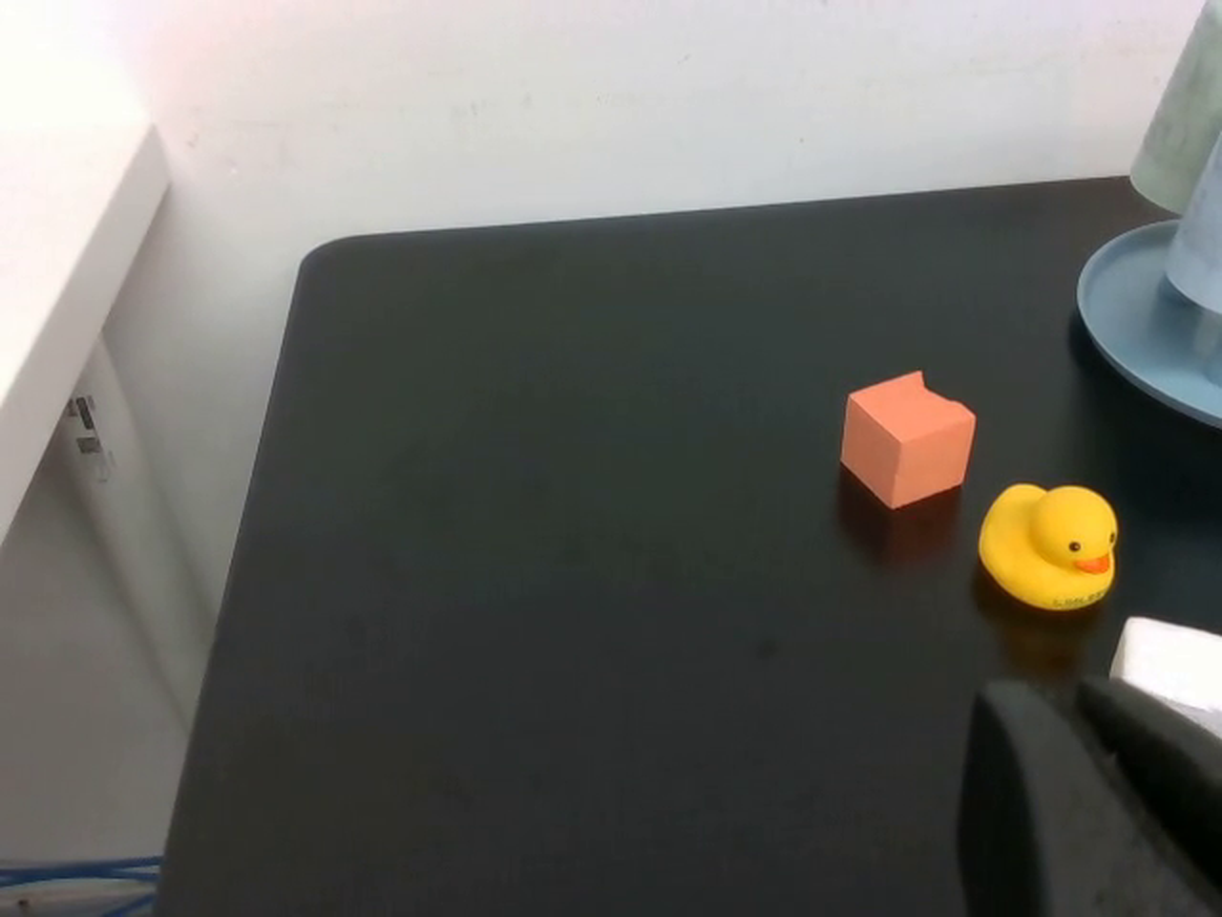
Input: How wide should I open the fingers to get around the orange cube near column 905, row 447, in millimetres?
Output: approximately 59 mm
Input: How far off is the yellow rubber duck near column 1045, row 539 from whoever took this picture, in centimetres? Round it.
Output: approximately 45 cm
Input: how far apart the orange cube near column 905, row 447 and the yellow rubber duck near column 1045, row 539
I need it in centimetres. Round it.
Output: approximately 7 cm
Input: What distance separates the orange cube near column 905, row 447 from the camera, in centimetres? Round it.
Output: approximately 49 cm
